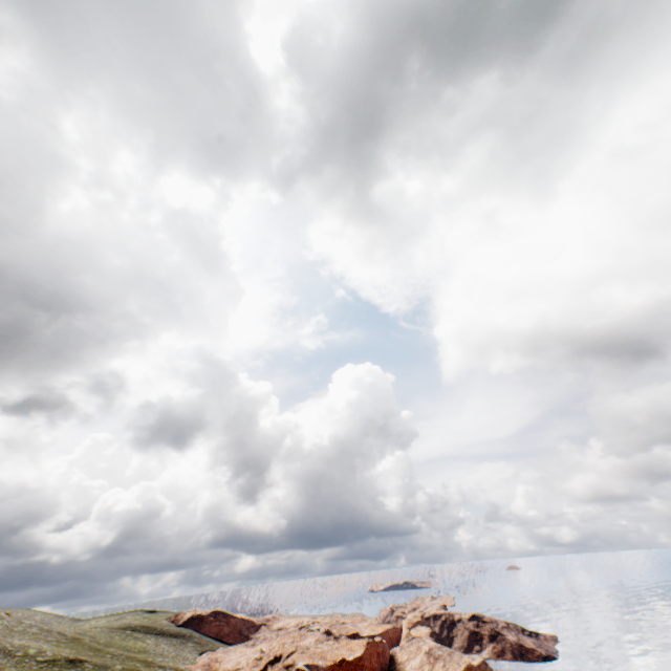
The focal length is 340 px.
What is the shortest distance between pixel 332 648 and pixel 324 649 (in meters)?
1.94

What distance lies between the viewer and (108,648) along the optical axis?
222 feet

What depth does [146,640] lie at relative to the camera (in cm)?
7712

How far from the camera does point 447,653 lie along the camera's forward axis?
254ft

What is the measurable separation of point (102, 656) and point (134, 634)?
2067 centimetres

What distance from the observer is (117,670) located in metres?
58.2

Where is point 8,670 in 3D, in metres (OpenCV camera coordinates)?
(-46.66, 47.86, 47.94)

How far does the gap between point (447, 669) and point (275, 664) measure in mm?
37106

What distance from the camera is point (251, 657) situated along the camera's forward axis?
7450 centimetres

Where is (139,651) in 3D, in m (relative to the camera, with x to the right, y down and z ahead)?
(-41.12, 66.48, 70.56)

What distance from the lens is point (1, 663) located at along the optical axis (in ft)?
161

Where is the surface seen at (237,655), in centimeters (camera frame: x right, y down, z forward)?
(-2222, 7262, 7606)

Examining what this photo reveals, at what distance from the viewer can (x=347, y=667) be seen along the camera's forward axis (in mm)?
68625

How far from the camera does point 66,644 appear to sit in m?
62.7

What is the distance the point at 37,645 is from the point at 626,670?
4917 inches

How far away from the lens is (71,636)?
6762 cm

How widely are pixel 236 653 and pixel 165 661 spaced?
16.7 m
